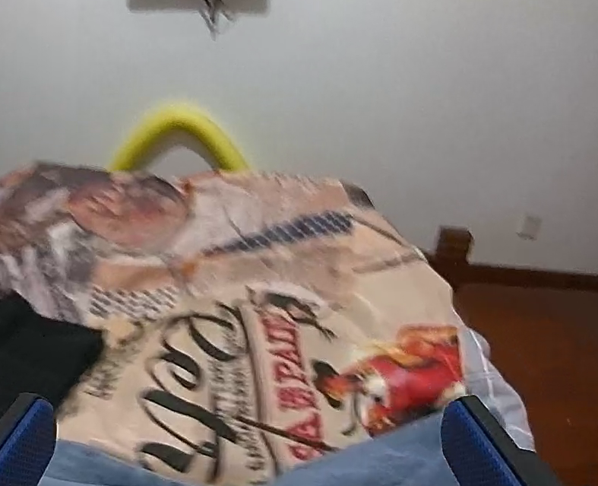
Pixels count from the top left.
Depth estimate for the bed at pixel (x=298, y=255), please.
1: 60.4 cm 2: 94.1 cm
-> 1
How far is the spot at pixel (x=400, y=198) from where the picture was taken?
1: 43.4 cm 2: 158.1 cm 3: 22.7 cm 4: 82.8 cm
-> 2
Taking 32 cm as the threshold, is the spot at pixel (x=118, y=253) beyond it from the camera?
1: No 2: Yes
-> 2
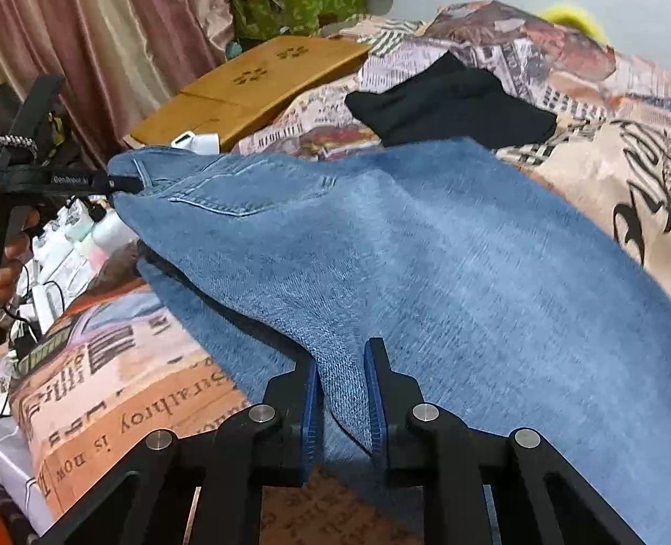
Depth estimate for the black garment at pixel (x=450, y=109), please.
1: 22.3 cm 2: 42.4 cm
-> 2
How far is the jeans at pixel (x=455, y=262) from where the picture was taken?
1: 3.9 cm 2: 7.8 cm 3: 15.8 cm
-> 3
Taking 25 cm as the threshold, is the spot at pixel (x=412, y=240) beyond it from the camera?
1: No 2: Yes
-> 1
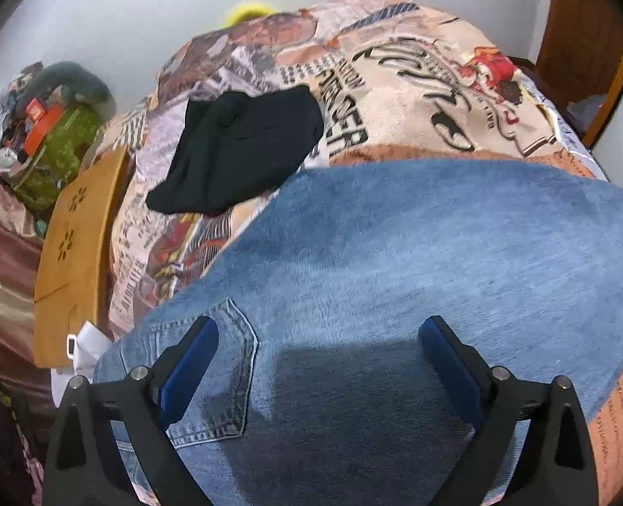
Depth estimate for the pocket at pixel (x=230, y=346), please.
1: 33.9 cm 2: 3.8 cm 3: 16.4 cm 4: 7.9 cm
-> 3
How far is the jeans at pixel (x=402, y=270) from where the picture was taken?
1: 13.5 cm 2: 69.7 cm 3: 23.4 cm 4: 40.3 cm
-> 1
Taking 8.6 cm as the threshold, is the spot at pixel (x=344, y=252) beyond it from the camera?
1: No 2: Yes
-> 2
